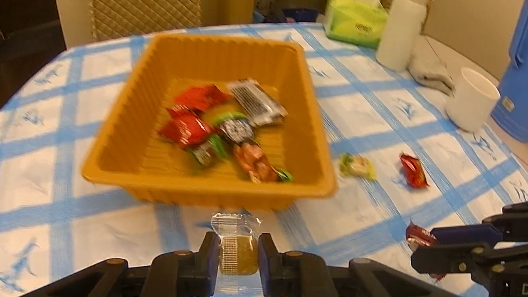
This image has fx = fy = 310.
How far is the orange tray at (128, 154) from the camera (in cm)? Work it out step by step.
True size ≈ 21.3 cm
Edges: (109, 114), (323, 128)
Apparent size = √((323 - 109)² + (128 - 114)²) = 214 px
Distance from the camera = focal length × true size / apparent size = 310 × 21.3 / 214 = 30.9 cm
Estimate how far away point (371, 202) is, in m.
0.320
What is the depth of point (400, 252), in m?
0.279
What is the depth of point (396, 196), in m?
0.327
